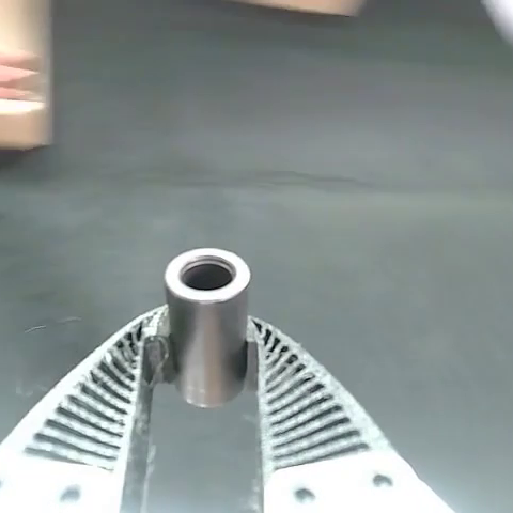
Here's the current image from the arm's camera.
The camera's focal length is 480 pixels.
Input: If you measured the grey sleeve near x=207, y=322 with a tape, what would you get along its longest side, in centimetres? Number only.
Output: 4.1
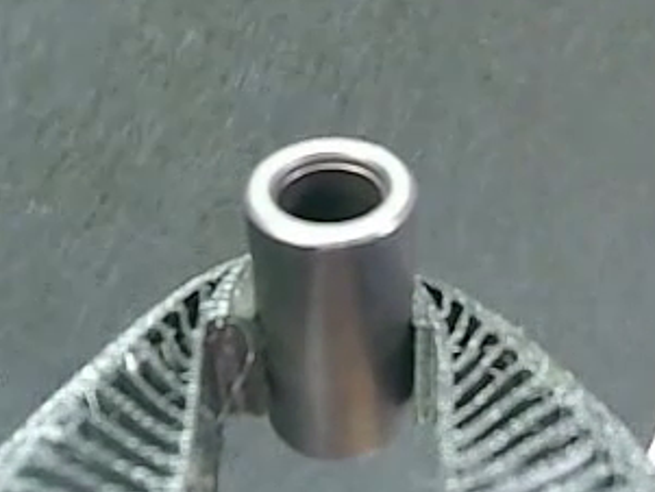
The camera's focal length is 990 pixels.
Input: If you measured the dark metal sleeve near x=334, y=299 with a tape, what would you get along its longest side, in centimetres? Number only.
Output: 4.0
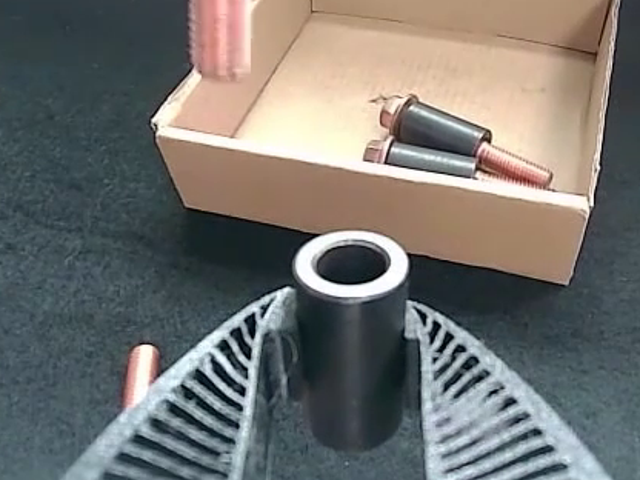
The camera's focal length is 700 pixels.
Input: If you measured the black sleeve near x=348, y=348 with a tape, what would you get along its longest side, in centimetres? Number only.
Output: 3.9
